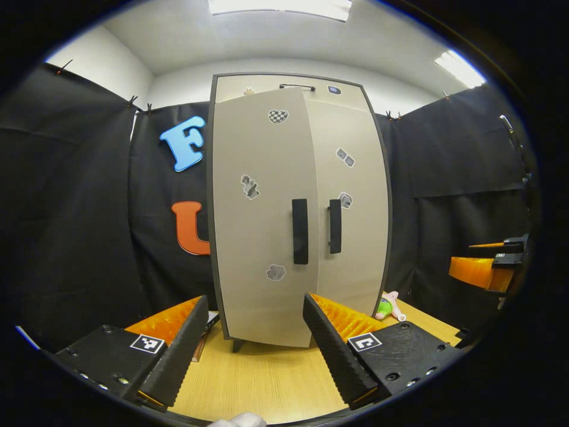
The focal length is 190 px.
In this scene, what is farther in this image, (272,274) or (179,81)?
(179,81)

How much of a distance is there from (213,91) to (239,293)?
62.4 cm

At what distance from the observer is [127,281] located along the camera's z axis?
0.633m

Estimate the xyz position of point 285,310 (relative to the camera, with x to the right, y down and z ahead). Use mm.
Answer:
(10, 240, 364)

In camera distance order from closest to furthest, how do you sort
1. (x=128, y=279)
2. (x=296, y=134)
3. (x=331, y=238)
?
(x=296, y=134) < (x=331, y=238) < (x=128, y=279)

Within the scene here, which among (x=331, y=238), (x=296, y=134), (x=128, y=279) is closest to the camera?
(x=296, y=134)

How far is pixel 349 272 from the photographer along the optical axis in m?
0.432

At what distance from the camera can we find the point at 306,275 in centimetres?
35.0

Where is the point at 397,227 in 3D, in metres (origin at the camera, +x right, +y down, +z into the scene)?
(0.655, 0.088, 0.951)

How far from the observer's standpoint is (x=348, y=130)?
0.426 metres

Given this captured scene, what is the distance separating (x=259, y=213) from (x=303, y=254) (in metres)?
0.123

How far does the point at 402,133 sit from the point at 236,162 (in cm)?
118.5

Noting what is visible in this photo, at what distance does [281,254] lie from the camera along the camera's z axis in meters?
0.358

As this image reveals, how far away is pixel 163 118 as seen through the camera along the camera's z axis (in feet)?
2.696

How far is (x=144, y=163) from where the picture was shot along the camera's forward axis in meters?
0.788

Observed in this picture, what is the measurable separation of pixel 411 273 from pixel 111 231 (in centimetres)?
169.3

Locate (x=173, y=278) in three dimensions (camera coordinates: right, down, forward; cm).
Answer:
(-58.1, 40.0, 83.1)

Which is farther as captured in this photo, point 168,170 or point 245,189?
point 168,170

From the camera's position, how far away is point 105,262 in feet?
1.755

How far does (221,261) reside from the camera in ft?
1.272

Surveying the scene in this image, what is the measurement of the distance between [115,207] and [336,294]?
99.1 centimetres

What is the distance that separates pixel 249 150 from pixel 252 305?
384mm
